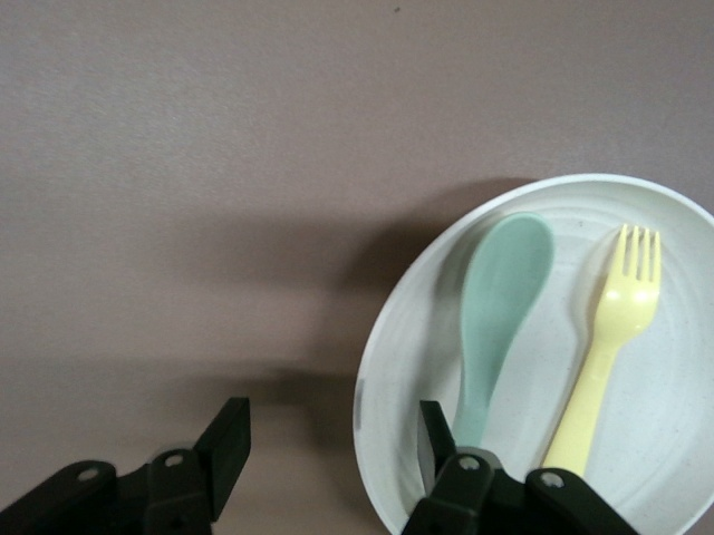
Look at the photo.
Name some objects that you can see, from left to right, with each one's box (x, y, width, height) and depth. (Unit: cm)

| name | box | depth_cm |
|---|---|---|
| white plate | [354, 174, 360, 361] | 22.9 |
| green spoon | [452, 213, 102, 234] | 18.6 |
| yellow fork | [542, 225, 120, 251] | 19.8 |

